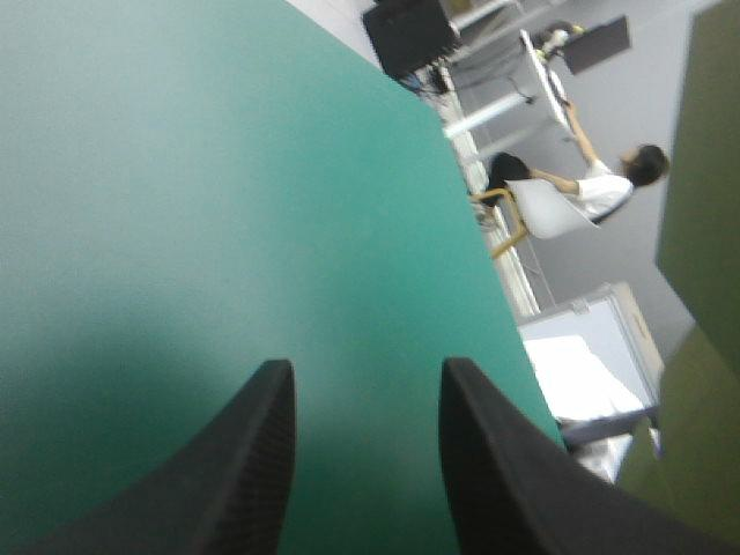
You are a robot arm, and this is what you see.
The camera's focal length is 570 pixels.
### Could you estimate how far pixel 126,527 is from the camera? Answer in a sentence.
I'd say 6.3 centimeters.

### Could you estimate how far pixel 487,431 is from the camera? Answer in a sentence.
I'd say 8.7 centimeters.

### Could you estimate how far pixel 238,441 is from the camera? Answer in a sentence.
I'd say 8.4 centimeters.

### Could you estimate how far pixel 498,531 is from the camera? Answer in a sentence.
I'd say 7.7 centimeters.

